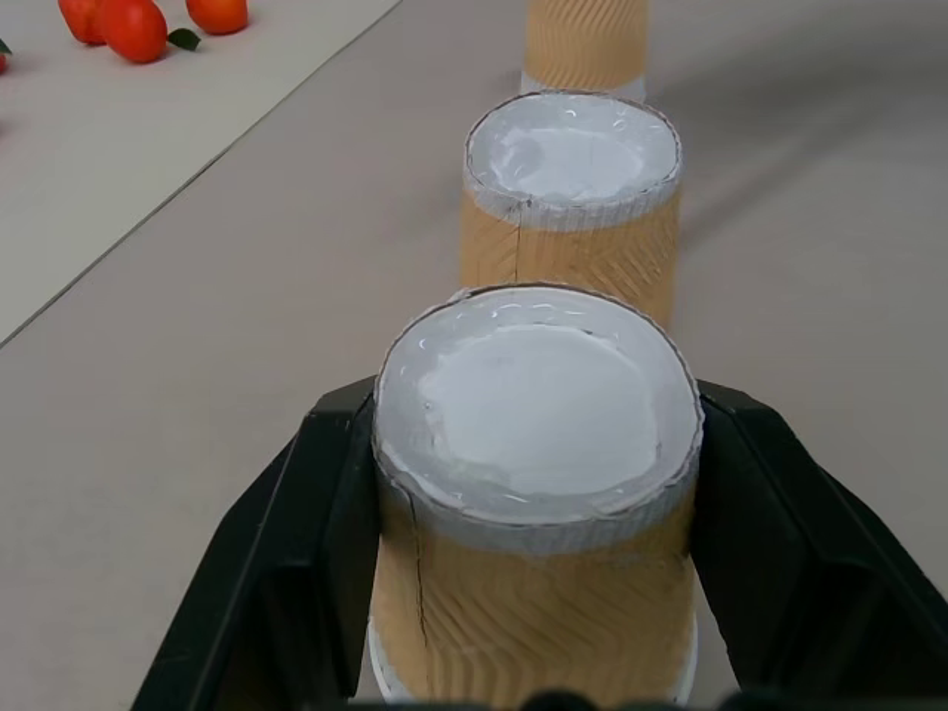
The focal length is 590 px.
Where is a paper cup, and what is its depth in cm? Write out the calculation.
Position in the image: (538, 433)
Opposite edges: (380, 495), (691, 497)
Size in the image = sqrt((691 - 380)^2 + (497 - 495)^2) = 311 px
Physical size ≈ 4.0 cm
Distance from the camera = focal length * physical size / size in the image = 590 * 4.0 / 311 = 7.6 cm
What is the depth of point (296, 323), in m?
0.215
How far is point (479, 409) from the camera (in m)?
0.082
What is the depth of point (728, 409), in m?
0.079
